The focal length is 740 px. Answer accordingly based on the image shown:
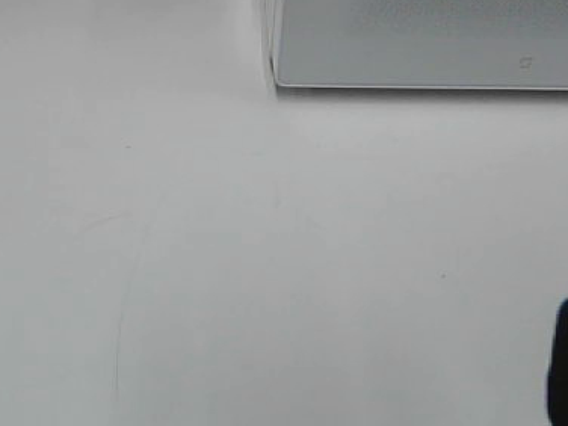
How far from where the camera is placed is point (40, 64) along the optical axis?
540 mm

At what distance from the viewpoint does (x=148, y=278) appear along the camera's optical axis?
0.42m

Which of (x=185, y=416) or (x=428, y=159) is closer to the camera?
(x=185, y=416)

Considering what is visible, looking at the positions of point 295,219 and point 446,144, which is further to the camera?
point 446,144

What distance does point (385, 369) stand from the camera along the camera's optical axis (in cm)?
39.6

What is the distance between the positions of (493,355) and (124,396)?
7.68 inches

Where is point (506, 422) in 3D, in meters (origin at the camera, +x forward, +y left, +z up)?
(0.382, -0.112, -0.105)

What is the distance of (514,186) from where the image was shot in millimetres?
489

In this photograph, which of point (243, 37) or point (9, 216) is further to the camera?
point (243, 37)

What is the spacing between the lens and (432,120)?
0.53 m

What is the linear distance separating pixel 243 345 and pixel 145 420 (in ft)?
0.21

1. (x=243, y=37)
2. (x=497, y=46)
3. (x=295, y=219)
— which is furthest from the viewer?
(x=243, y=37)

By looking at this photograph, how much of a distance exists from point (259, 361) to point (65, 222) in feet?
0.48

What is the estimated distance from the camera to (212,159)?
48.8 cm

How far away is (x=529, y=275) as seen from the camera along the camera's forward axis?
1.452ft

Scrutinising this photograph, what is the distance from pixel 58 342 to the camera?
1.287 ft

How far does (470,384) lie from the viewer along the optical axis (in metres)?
0.39

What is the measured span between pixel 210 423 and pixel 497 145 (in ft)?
0.91

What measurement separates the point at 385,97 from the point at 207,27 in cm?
15.4

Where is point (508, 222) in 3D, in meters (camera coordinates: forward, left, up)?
(0.469, -0.139, -0.006)

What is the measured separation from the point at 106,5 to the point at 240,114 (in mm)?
166

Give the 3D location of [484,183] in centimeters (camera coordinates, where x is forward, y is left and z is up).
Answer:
(49.0, -13.0, 1.9)

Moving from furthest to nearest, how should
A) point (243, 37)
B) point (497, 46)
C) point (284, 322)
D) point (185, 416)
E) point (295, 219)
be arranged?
point (243, 37)
point (497, 46)
point (295, 219)
point (284, 322)
point (185, 416)
